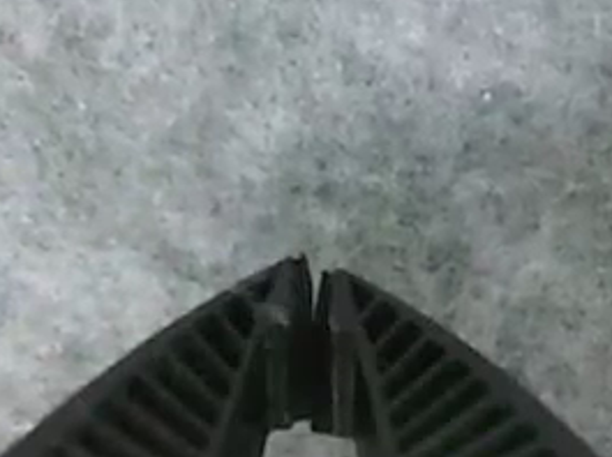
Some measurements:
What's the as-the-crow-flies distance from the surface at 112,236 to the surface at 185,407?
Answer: Around 3.2 centimetres
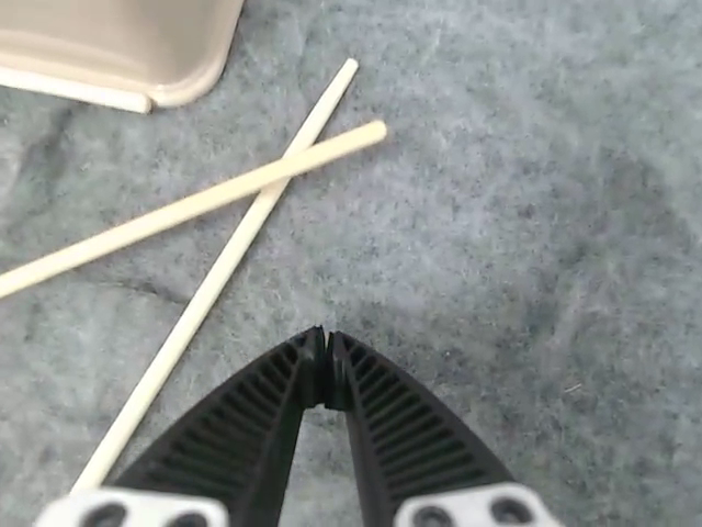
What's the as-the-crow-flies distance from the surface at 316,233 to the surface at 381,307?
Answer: Around 3.0 centimetres
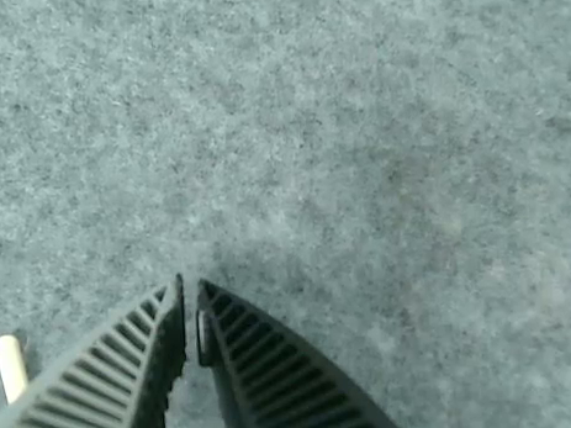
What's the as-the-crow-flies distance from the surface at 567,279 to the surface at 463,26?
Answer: Around 9.0 centimetres
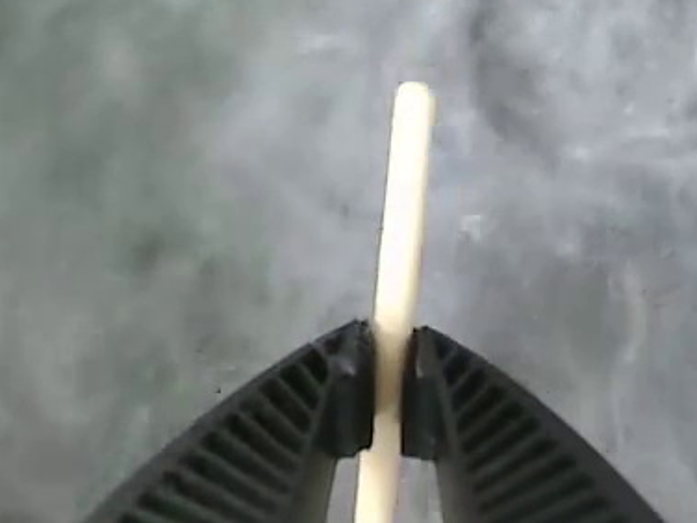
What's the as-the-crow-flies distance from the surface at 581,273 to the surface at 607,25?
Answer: Around 4.4 centimetres
